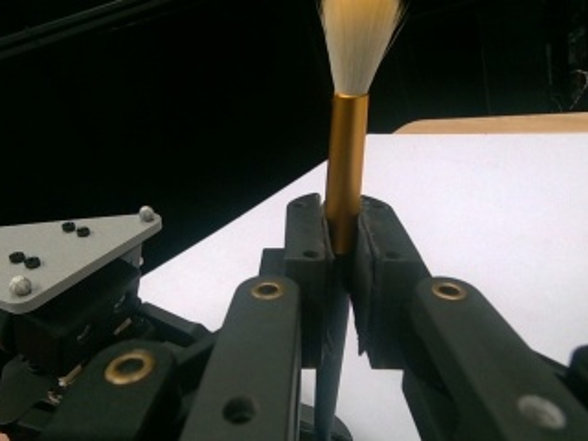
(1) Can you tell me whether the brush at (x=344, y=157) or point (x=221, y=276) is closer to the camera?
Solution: the brush at (x=344, y=157)
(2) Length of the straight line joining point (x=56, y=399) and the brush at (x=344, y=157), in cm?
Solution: 14.4 centimeters
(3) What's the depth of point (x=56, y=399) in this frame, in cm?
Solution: 15.3 centimeters
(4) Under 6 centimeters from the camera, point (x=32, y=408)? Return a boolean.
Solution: false
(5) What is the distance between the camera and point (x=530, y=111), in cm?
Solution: 136.4 centimeters
